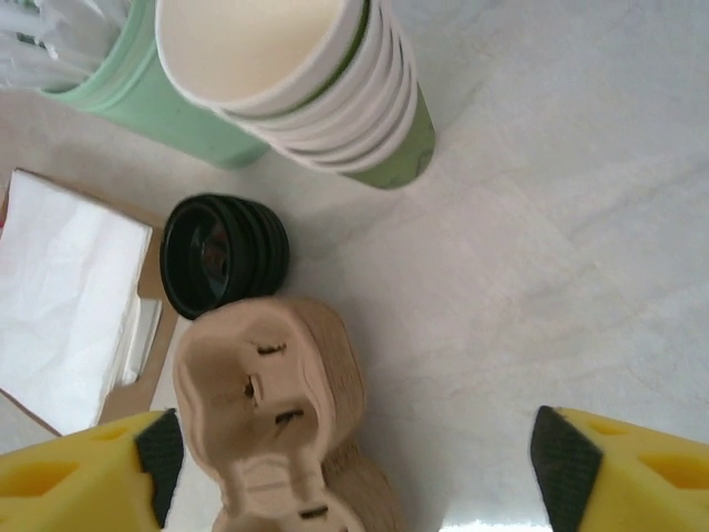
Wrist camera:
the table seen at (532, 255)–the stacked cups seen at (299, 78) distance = 20.7 centimetres
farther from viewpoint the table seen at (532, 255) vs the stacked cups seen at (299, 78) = the table
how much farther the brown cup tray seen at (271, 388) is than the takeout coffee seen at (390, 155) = 5.7 centimetres
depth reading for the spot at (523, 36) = 30.3 centimetres
